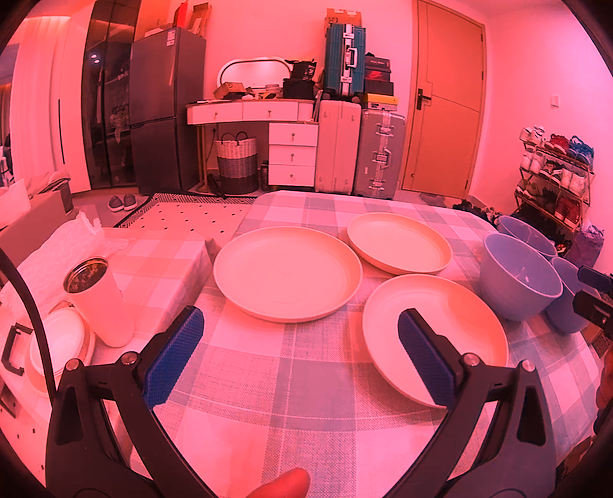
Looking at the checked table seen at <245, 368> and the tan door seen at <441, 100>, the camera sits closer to the checked table.
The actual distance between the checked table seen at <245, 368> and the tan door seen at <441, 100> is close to 300 centimeters.
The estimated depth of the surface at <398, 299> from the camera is 32 centimeters.
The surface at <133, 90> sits 155 centimeters from the camera.
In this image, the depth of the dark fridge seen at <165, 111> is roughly 166 centimeters.
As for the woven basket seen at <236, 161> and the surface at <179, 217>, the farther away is the woven basket seen at <236, 161>.
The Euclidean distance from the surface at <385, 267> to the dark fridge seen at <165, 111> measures 225 centimeters.
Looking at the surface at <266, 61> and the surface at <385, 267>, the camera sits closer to the surface at <385, 267>.
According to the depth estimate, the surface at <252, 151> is 205 centimeters from the camera.
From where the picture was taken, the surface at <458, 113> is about 203 centimeters away.
